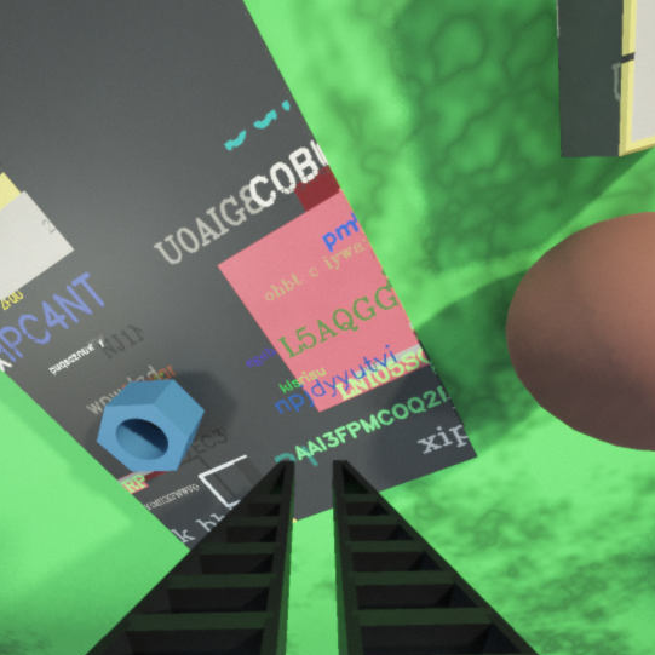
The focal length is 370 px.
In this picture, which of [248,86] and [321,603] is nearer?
[248,86]

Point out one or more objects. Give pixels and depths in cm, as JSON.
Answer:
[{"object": "ball", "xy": [598, 331], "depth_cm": 7.3}, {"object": "nut", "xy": [144, 437], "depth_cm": 12.2}, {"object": "book", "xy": [191, 254], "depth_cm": 10.1}]

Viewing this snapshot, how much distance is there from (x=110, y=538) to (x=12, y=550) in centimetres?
5.7

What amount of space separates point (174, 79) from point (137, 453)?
0.105m

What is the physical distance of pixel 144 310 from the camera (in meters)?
0.109

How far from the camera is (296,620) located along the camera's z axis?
0.657 ft

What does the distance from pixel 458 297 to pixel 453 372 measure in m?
0.028

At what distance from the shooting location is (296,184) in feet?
0.302

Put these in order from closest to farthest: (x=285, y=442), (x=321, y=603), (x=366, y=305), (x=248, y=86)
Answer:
1. (x=248, y=86)
2. (x=366, y=305)
3. (x=285, y=442)
4. (x=321, y=603)

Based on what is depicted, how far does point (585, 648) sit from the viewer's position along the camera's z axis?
0.641ft

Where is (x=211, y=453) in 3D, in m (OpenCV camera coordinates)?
(-0.041, 0.045, 0.131)

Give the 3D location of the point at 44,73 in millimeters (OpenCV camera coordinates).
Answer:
(-65, -59, 85)

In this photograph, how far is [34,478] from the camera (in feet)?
0.544

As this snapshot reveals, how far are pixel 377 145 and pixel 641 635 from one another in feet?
0.888

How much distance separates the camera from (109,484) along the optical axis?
0.165 m

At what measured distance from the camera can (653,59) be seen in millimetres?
71

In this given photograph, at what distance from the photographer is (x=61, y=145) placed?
9.2cm

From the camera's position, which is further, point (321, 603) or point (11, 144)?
point (321, 603)
